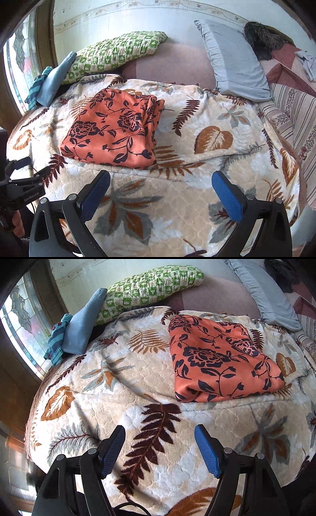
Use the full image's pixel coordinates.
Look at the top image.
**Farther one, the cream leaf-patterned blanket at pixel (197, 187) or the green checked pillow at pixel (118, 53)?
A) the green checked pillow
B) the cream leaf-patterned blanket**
A

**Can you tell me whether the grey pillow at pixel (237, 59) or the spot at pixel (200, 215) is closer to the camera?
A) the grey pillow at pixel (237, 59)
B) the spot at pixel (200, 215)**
B

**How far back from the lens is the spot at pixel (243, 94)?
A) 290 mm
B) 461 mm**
B

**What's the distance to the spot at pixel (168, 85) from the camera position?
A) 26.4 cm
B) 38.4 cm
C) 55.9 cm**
C

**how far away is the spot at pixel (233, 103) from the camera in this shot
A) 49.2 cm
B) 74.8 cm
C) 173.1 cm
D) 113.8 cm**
A

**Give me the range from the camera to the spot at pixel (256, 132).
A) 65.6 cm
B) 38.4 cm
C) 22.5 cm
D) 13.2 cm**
B

